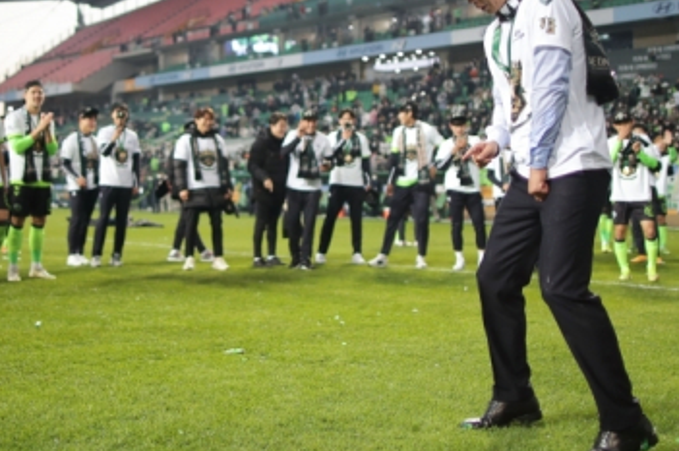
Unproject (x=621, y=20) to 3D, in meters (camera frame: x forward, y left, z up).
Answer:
(32.81, -11.31, 8.24)

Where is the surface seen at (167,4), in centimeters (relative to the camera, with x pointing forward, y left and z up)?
(6021, 1297, 1658)

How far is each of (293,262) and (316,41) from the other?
114ft

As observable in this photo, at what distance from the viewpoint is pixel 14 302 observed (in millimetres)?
7337

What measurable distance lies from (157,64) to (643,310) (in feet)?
173

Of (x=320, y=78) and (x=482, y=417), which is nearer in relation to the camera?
(x=482, y=417)

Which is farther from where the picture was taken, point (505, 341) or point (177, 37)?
point (177, 37)

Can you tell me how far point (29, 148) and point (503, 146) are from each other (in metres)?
6.94

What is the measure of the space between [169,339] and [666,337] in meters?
3.40

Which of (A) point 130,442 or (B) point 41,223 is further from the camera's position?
(B) point 41,223

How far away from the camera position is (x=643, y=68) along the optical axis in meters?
30.9

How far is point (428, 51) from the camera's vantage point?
39240 mm

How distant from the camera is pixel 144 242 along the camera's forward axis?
1613 cm

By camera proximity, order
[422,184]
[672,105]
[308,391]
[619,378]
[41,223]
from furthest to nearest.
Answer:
[672,105], [422,184], [41,223], [308,391], [619,378]

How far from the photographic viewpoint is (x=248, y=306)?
7.38 meters

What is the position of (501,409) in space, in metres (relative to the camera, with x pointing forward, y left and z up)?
(3.64, -0.69, -0.77)

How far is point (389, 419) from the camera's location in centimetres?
369

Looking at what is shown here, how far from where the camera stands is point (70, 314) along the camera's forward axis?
6713mm

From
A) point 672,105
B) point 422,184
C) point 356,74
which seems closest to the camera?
point 422,184

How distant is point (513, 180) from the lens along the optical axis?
11.6 ft

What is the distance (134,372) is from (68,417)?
940 millimetres

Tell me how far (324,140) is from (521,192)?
830cm

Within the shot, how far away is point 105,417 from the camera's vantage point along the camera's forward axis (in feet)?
12.0
